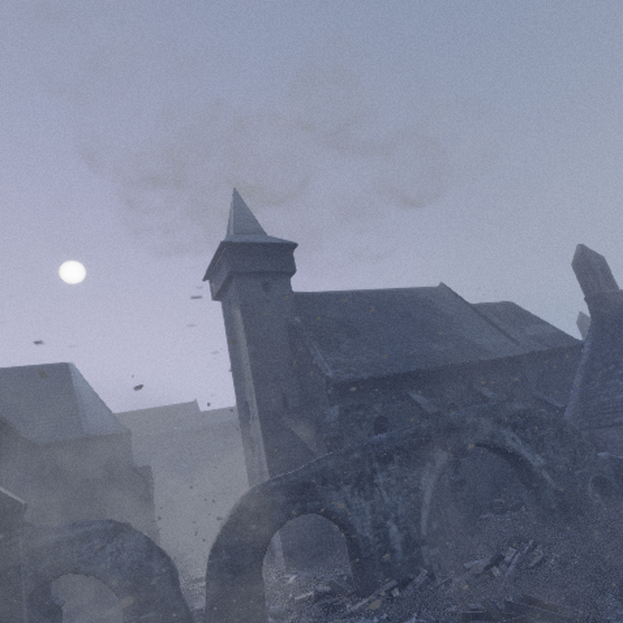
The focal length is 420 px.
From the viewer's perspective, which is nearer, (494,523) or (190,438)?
(494,523)

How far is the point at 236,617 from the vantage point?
36.0ft

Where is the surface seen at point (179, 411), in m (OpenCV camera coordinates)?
(-17.15, 12.99, 54.42)

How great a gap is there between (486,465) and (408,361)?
20.5 feet

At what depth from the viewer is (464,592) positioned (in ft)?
35.5

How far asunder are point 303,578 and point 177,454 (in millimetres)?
26821

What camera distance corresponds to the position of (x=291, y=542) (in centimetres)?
1768

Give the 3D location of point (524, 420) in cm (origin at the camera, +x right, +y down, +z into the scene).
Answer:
(835, 427, 1631)

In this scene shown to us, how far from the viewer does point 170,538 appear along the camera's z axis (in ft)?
109

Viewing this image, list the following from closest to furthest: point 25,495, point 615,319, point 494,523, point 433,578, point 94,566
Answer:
point 94,566
point 433,578
point 494,523
point 25,495
point 615,319

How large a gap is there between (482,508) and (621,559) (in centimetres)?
846

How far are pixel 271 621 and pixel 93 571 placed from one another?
557 centimetres

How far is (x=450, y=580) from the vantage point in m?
12.1

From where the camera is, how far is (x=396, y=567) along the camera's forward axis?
12.7 m

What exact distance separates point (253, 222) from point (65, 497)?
17.0 m

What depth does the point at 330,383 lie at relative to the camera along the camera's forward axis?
18.0 m

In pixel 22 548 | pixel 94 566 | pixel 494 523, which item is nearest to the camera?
pixel 22 548

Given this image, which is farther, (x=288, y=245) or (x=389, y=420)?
(x=288, y=245)

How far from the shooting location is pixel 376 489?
13418mm

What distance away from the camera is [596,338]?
24.1 meters

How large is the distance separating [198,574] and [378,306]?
54.8 feet

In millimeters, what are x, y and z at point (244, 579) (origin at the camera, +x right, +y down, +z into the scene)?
(-1802, 7233, 11326)
